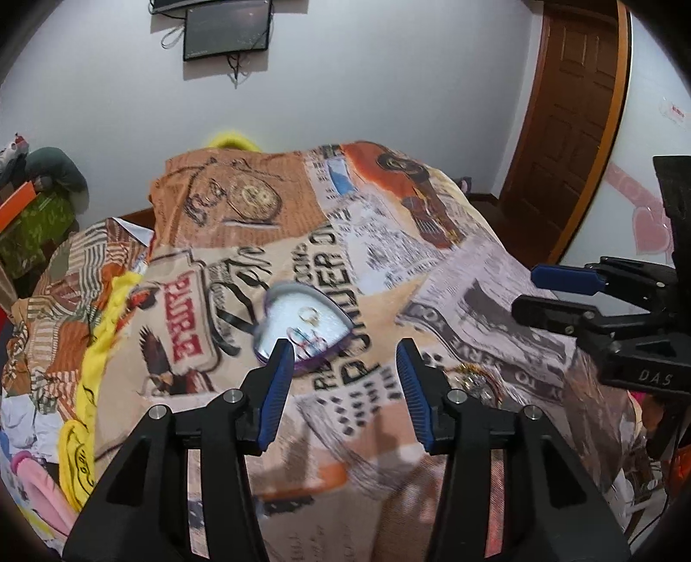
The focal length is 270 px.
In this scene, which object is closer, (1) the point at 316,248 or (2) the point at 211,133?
(1) the point at 316,248

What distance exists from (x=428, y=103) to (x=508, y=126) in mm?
856

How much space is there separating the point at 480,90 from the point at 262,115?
145.8cm

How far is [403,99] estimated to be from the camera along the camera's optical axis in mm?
1276

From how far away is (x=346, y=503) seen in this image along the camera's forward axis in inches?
5.57

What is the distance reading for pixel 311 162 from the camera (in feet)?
2.428

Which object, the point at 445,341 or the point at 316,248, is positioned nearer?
the point at 445,341

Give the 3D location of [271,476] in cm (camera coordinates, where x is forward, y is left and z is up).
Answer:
(16.2, 5.9, -15.8)

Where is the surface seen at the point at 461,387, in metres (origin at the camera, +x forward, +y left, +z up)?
(0.209, -0.104, -0.098)

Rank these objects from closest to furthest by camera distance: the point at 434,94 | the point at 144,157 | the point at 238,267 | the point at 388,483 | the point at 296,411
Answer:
the point at 388,483, the point at 296,411, the point at 238,267, the point at 144,157, the point at 434,94

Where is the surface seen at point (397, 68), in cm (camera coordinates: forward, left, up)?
(112.4, -28.8, 117.2)

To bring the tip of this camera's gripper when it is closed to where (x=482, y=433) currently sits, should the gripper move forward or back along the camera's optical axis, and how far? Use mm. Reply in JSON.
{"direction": "back", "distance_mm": 72}

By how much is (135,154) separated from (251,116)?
65.7 cm

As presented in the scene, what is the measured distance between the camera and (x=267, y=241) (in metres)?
0.494

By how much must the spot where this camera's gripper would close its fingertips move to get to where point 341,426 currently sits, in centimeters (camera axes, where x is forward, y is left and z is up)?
(7.8, 0.4, -9.6)

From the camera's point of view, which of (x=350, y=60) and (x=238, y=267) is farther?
(x=350, y=60)

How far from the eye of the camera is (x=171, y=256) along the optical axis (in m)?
0.410

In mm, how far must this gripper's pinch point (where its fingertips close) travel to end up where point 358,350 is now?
151

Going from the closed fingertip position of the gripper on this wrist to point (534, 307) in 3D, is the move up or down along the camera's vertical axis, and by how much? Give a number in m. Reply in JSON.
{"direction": "up", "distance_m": 0.019}

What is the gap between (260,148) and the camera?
123.0 cm

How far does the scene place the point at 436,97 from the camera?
1.311 meters

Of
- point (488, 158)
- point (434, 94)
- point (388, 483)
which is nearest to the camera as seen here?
point (388, 483)

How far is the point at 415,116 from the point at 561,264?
119.6cm

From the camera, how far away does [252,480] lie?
156 millimetres

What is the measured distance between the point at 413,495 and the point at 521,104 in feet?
7.978

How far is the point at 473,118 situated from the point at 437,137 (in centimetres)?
36.3

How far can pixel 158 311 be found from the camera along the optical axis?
10.03 inches
